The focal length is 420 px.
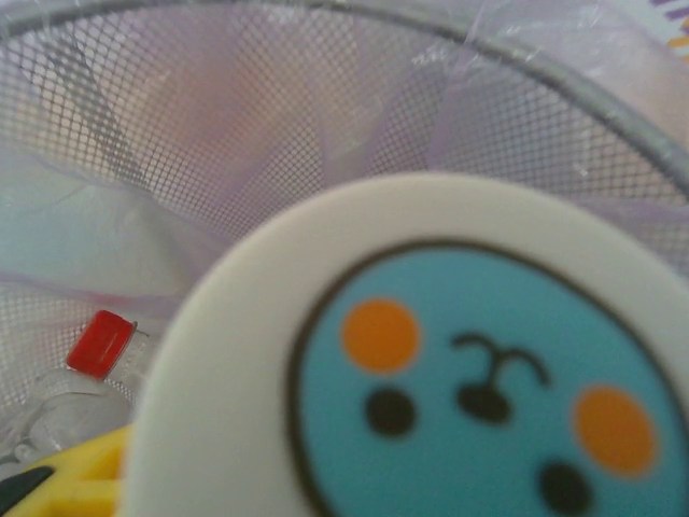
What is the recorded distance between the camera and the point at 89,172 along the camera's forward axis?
0.508ft

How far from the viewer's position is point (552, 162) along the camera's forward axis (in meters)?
0.140

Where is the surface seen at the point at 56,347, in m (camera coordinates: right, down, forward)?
(-0.122, 0.038, 0.181)

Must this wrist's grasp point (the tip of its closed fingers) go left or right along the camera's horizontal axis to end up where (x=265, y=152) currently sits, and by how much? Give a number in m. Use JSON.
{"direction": "left", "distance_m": 0.034}

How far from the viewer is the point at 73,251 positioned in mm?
161

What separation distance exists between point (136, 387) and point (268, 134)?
139mm

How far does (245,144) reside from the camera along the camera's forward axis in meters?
0.183

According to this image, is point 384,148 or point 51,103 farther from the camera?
point 384,148

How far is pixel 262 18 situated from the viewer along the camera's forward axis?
0.141 meters

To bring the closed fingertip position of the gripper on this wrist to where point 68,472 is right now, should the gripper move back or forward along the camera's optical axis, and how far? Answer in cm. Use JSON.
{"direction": "back", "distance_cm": 3.1}

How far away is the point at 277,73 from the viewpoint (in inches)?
6.18

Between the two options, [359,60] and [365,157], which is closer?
[359,60]

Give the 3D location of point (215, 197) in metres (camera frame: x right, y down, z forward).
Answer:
(-0.059, -0.030, 0.201)

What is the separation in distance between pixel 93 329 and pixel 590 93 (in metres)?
0.215

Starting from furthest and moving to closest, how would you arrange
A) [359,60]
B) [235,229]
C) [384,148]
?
[235,229], [384,148], [359,60]

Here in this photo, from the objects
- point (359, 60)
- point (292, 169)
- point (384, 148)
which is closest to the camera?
point (359, 60)

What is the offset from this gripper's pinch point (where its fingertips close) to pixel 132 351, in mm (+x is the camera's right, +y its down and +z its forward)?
(-103, 10, 113)

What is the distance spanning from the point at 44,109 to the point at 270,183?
3.70 inches

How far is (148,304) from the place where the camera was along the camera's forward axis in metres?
0.205

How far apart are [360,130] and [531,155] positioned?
0.067 m

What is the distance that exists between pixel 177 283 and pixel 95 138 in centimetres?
8.5

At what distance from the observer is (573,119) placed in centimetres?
13.0

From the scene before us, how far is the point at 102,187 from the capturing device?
6.34 inches

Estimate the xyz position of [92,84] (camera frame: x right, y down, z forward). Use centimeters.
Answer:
(-8.2, -5.8, 13.9)

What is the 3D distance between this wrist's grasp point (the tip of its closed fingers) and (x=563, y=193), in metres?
0.105

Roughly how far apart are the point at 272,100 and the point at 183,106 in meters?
0.034

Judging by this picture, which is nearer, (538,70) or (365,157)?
(538,70)
